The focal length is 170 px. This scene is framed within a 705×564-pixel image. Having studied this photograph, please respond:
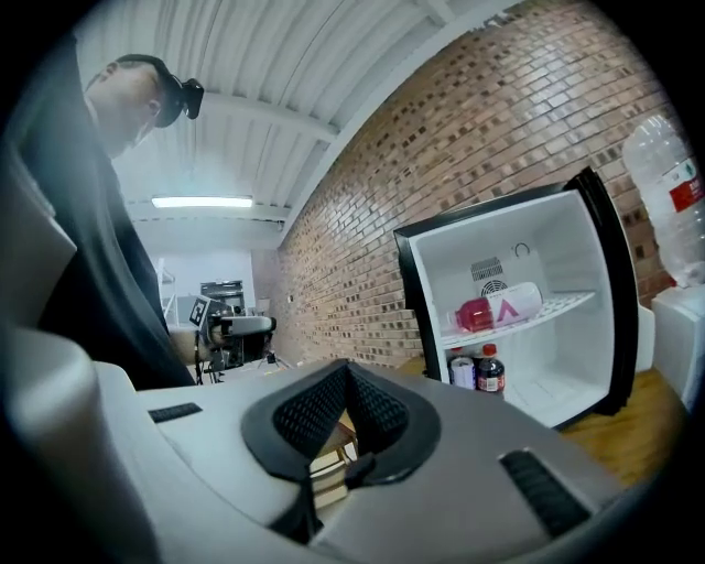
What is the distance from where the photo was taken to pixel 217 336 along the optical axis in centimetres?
25.2

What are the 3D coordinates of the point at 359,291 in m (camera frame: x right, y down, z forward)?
(0.073, 0.111, 1.292)

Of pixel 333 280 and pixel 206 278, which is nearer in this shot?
pixel 333 280

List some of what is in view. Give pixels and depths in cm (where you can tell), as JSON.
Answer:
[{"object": "red cap", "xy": [489, 349], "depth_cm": 27.3}, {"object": "small can", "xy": [463, 371], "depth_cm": 29.1}, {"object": "wire shelf", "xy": [562, 303]}, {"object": "pink drink bottle", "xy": [494, 308], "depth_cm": 25.0}]

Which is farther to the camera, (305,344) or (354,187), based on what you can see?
(305,344)

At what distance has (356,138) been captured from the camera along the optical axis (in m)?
1.171

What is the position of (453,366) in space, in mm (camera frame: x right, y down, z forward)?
(232, 201, 312)

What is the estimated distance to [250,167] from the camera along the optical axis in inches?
65.93

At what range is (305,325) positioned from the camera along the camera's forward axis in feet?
7.272

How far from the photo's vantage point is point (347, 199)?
1.332 metres

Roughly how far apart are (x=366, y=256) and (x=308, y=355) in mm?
1794

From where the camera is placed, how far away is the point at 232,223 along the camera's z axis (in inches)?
96.81

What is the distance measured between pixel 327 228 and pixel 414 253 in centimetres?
143.7

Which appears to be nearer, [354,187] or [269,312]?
[354,187]

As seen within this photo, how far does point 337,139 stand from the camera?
1.353 metres

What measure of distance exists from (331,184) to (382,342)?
4.903 feet

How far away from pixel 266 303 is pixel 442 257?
4038mm

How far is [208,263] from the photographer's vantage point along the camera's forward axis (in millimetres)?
4362
